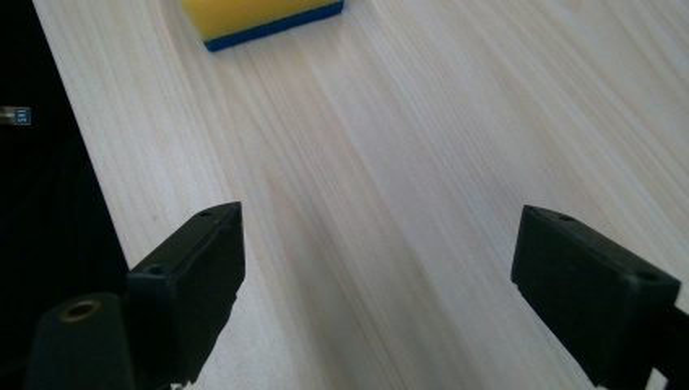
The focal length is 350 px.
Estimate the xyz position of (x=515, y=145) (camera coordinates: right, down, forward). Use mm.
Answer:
(77, -22, 158)

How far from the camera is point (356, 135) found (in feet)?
0.526

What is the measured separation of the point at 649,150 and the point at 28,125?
1.301 feet

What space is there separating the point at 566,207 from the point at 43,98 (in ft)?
1.198

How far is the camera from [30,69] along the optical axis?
28.2 cm

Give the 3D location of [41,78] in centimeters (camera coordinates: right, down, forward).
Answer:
(-24.2, -9.3, 28.1)

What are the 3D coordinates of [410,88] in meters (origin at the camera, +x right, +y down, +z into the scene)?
(0.031, -0.050, 0.165)

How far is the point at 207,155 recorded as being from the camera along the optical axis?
159 mm

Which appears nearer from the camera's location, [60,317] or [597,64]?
[60,317]

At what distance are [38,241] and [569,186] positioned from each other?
319 millimetres

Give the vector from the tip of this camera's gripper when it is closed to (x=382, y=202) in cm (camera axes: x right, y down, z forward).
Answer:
(0.8, -0.3, 4.1)

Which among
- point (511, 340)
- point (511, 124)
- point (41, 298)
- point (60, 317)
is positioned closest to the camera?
point (60, 317)

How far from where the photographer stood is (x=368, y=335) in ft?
0.463

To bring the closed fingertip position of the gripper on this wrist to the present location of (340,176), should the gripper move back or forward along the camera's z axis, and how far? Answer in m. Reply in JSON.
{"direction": "forward", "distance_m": 0.044}

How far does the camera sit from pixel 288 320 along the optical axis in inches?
5.62

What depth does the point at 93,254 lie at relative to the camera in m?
0.241

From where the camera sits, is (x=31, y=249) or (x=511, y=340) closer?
(x=511, y=340)

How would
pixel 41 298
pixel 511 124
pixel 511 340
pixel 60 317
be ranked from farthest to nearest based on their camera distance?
1. pixel 41 298
2. pixel 511 124
3. pixel 511 340
4. pixel 60 317

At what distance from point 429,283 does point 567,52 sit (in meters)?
0.128

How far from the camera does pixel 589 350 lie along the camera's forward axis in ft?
0.229

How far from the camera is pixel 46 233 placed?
0.241 meters

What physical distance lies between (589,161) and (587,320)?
111 mm

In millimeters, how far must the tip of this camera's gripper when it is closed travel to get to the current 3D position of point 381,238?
40

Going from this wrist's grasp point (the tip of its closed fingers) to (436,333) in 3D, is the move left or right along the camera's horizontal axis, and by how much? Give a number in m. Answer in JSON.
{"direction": "right", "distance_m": 0.028}

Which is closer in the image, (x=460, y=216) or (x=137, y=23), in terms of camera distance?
(x=460, y=216)

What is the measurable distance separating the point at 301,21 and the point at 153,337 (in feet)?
0.507

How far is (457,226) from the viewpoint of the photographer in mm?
150
